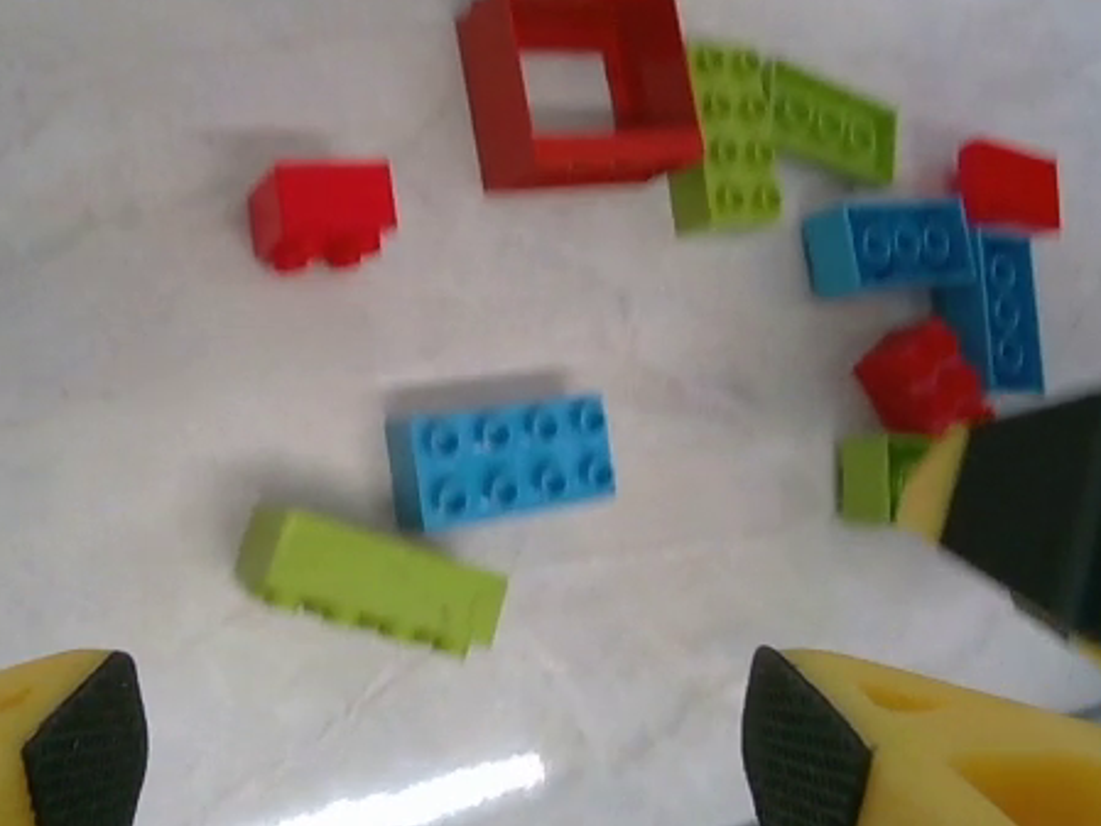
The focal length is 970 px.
### What's the overall length of the small red lego near (329, 212) (cm)? Answer in a sentence.
It's 3.9 cm long.

### How far is the small red lego near (329, 212) located from the blue brick near (508, 459) (cm)? Tell me briefly.
Around 8.6 cm.

### Which is nearer to the camera, would you say: the blue brick near (508, 459) or the blue lego near (879, 243)? Answer in a sentence.
It looks like the blue brick is nearer.

### Edge to edge, how wide is the blue brick near (508, 459) (cm)? Tell me briefly.
Approximately 3.0 cm.

### I need the width of the small red lego near (329, 212). Answer in cm. Tell me briefly.
Something like 2.6 cm.

### How long is the blue brick near (508, 459) at its longest point (cm)? Answer in a sentence.
I'd guess 6.6 cm.

